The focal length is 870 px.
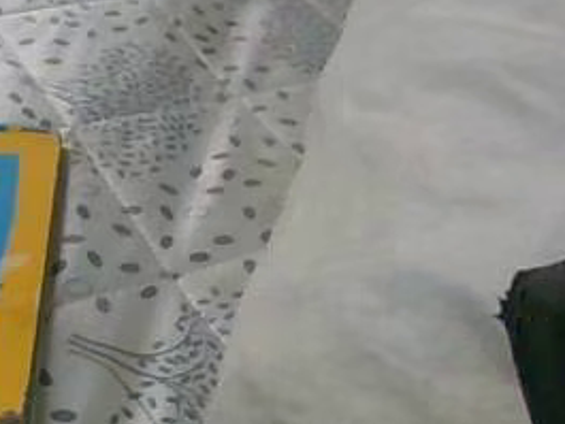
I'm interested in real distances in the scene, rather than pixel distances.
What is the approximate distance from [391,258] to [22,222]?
0.174 meters

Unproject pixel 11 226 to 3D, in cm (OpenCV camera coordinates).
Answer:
(-10.7, 0.6, 33.6)

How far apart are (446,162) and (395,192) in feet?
0.049

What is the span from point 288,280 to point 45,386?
105 mm

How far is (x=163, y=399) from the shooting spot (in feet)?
1.005

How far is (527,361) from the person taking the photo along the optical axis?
4.06 inches

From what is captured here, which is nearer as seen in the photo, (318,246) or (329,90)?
(318,246)

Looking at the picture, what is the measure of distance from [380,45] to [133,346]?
0.138m

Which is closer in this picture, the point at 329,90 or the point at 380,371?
the point at 380,371

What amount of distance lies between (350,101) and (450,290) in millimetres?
92

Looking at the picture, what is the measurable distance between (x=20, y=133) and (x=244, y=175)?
0.342ft

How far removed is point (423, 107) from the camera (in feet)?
0.832

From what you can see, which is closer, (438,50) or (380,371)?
(380,371)

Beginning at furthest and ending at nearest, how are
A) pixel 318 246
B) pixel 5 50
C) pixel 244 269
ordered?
pixel 5 50
pixel 244 269
pixel 318 246

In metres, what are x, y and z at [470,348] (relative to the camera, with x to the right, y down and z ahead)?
(0.042, 0.031, 0.205)

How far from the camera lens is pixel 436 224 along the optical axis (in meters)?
0.224

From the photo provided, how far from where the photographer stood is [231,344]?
0.251m

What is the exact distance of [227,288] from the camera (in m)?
0.353

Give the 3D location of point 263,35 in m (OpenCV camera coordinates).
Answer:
(-0.012, -0.100, 0.501)

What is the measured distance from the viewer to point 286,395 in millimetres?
226

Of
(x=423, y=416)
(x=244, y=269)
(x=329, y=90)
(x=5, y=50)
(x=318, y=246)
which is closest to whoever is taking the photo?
(x=423, y=416)

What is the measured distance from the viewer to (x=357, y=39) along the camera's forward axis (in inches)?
12.90

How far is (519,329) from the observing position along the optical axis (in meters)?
0.105
